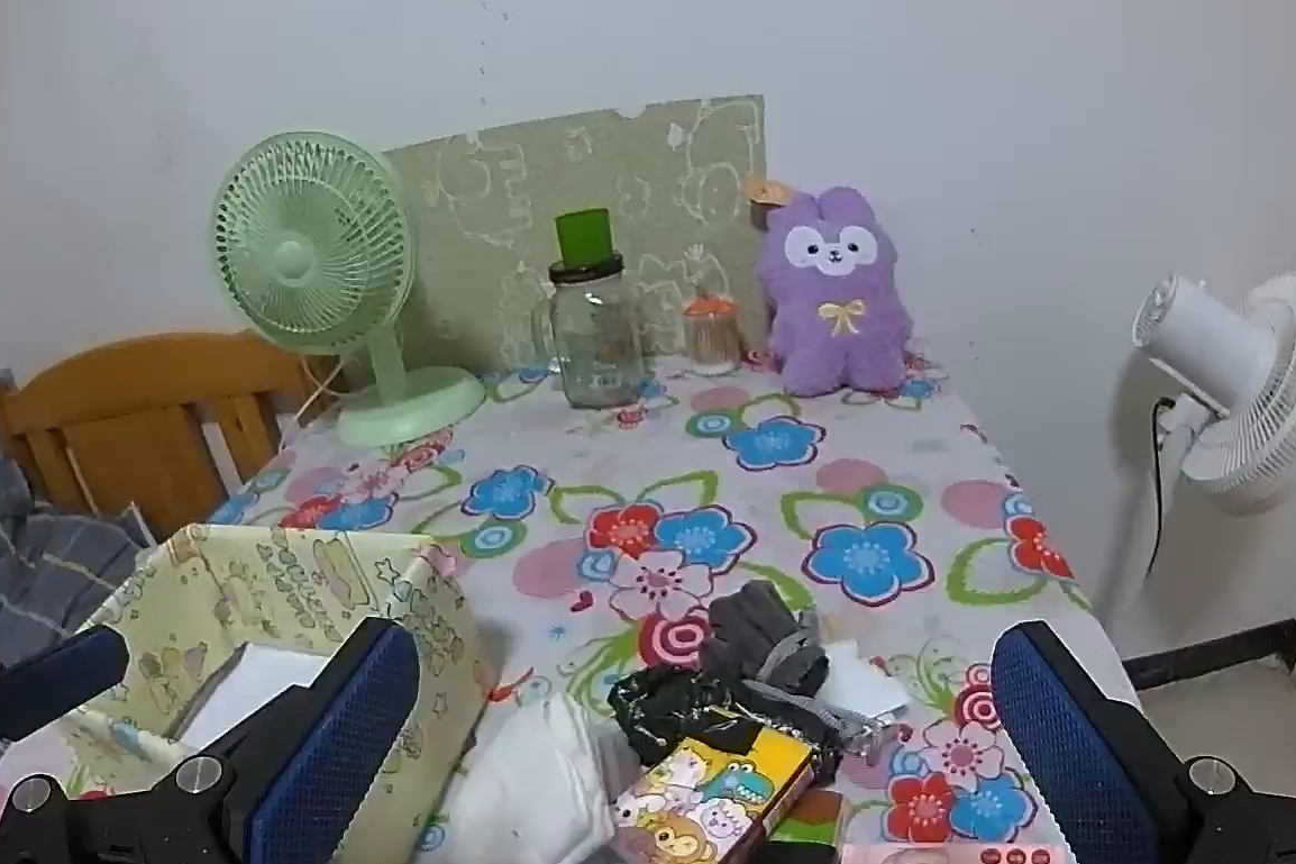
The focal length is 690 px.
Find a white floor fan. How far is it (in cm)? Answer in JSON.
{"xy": [1267, 371], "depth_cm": 54.2}
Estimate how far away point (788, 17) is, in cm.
62.3
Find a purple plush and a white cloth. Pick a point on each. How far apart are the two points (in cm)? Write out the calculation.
Purple plush: at (842, 325), depth ≈ 61.8 cm
White cloth: at (530, 807), depth ≈ 21.9 cm
Difference across the image ≈ 30.0 cm
Depth difference = 61.8 - 21.9 = 39.9 cm
Total distance = sqrt(difference across the image^2 + depth difference^2) = sqrt(30.0^2 + 39.9^2) = 49.9 cm
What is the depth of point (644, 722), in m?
0.286
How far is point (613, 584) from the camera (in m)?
0.417
